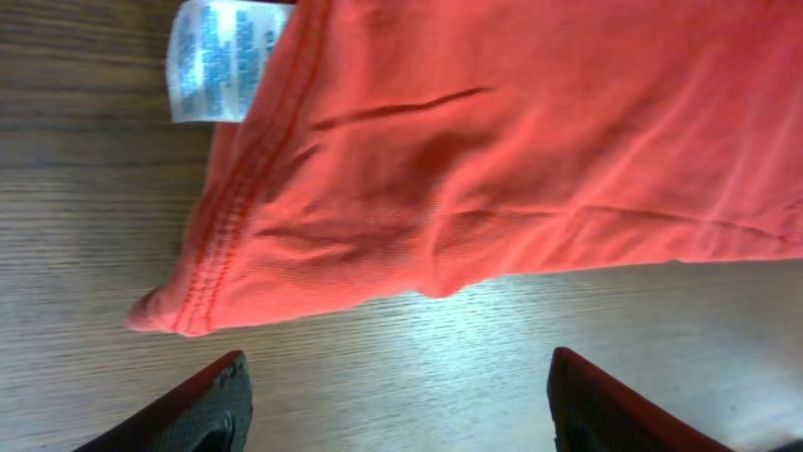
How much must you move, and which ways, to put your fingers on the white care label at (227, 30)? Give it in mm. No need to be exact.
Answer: left 47, then up 72, then forward 52
